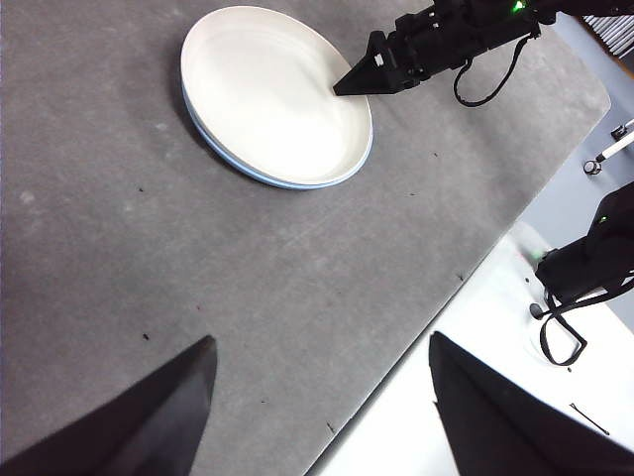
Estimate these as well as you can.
**Would the white plate at 261,73 remain out ahead of the end effector after it moves 57 cm forward? Write 1 for yes and 0 for no.**
0

**Left or right of the claw is the white plate at 261,73?**
left

**What up/down adjustment of the end effector, in its own frame, centers it on the white plate at 261,73? Answer in centimeters. Roughly is fine.**
up by 7

